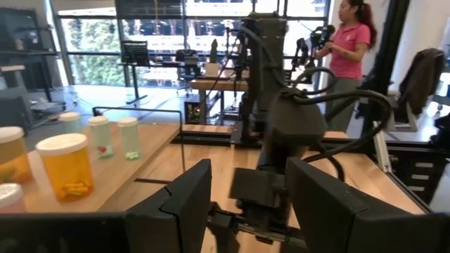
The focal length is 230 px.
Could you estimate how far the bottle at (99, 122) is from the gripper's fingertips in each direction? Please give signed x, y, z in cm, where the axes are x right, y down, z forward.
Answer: -19.7, -2.8, 22.0
